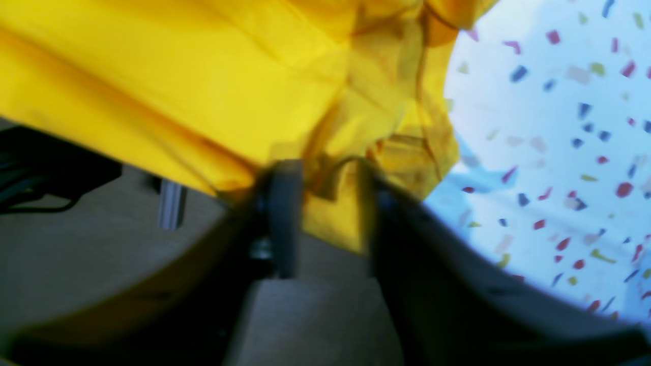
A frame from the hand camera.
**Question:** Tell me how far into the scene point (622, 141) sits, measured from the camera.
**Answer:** approx. 17.4 centimeters

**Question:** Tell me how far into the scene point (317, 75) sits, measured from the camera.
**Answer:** approx. 13.6 centimeters

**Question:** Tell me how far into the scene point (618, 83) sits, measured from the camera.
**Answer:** approx. 16.2 centimeters

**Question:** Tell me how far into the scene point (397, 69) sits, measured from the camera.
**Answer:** approx. 13.6 centimeters

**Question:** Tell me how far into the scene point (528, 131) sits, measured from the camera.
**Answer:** approx. 16.9 centimeters

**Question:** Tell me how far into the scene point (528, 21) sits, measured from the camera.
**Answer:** approx. 15.0 centimeters

